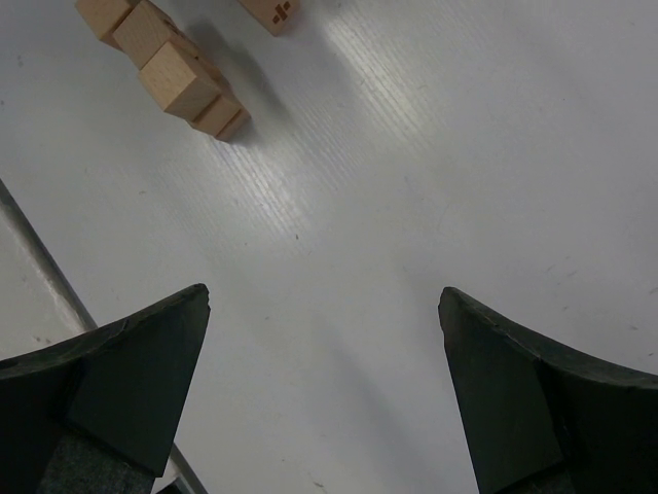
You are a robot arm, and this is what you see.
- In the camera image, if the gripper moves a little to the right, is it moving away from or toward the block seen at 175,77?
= away from
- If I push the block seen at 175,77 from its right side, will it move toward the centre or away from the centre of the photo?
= away from the centre
